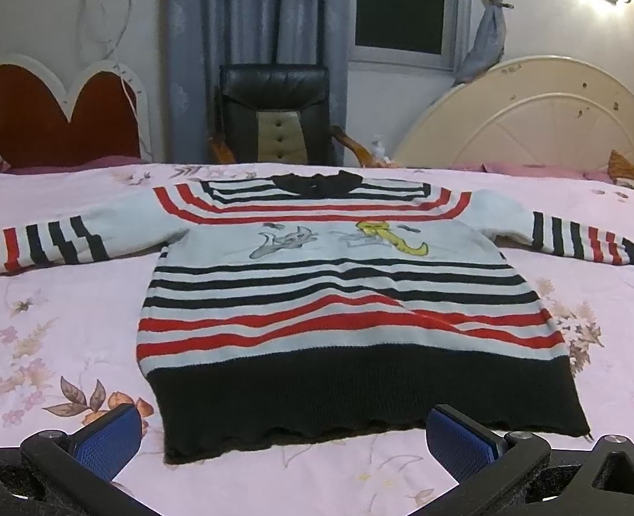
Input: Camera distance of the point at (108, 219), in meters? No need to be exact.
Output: 0.60 m
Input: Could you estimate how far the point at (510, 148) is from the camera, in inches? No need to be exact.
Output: 82 in
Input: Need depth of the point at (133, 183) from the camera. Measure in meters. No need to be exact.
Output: 0.74 m
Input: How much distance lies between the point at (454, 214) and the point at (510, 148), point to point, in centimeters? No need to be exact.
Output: 169 cm
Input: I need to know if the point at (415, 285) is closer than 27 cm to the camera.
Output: no
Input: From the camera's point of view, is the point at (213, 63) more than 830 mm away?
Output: yes
